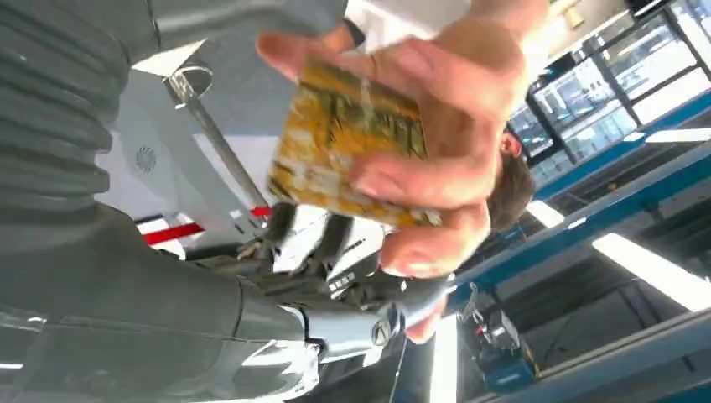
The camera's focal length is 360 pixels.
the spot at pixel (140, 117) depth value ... 134 centimetres
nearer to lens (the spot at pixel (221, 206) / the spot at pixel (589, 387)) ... the spot at pixel (221, 206)
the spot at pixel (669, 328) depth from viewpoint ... 197 centimetres
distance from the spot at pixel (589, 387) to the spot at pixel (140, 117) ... 268 centimetres
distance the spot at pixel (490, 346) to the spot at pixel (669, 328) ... 95 centimetres
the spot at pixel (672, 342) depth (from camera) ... 198 centimetres
